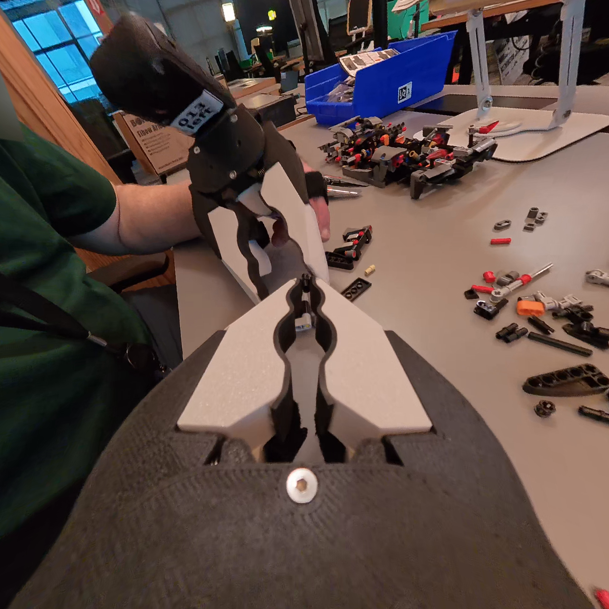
Q: What is the distance between the camera and the spot at <135, 566>? Use centimeters. Roughly is fine. Tell me briefly.
A: Estimated at 4 cm.
Q: Is it more than 20 cm from the camera to the spot at <271, 339>?
A: No.
Q: Estimate the real-world distance between the spot at <26, 305> and the spot at <550, 496>. Use centimeters. Roughly is fine. Tell me briefly.
A: About 34 cm, straight-line.
Q: Say the depth of the spot at <452, 301>. Use centimeters. Roughly is fine. Tell me briefly.
A: The spot at <452, 301> sits about 22 cm away.
Q: What is the depth value of the spot at <26, 305>? Use centimeters. Roughly is fine. Tell me briefly.
A: I'd say 19 cm.
Q: how far away is the spot at <135, 566> from the spot at <271, 339>
Use centimeters. Roughly is fine. Tell me briefly.
A: approx 6 cm
Q: In terms of distance from the camera, does the spot at <312, 444> exceed the spot at <293, 75>?
A: No.
